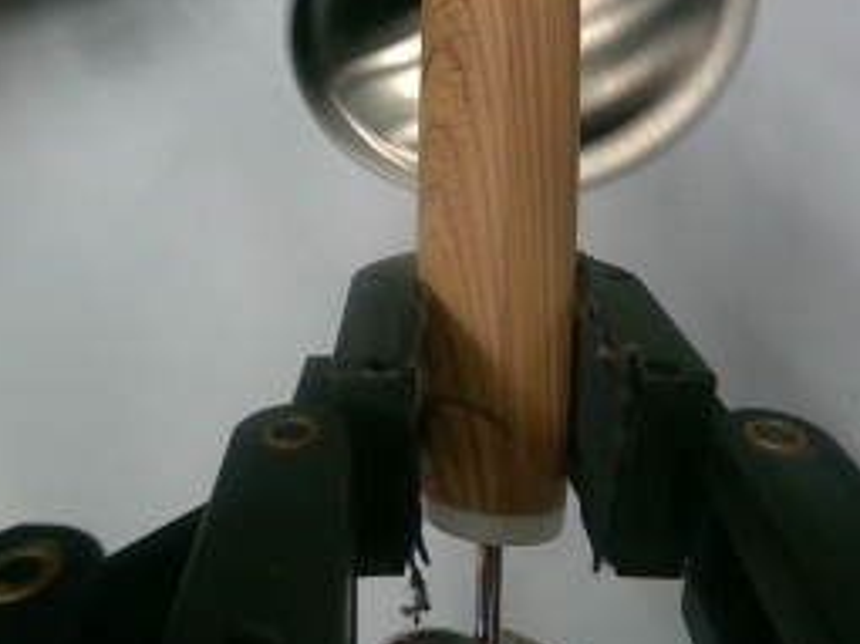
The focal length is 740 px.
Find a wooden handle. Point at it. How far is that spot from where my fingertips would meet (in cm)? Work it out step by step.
Where the fingertips would meet: pixel (474, 328), depth ≈ 11.2 cm
Wooden handle: pixel (500, 139), depth ≈ 9.2 cm
Ahead = object depth - fingertip depth = 9.2 - 11.2 = -2.0 cm
Right of the fingertips ≈ 0.2 cm
Down from the fingertips ≈ -2.5 cm
Straight-line distance = sqrt(ahead^2 + right^2 + down^2) = sqrt((-2.0)^2 + 0.2^2 + (-2.5)^2) = 3.2 cm
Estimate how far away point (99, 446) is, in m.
0.22
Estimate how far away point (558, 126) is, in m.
0.09
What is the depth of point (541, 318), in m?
0.09
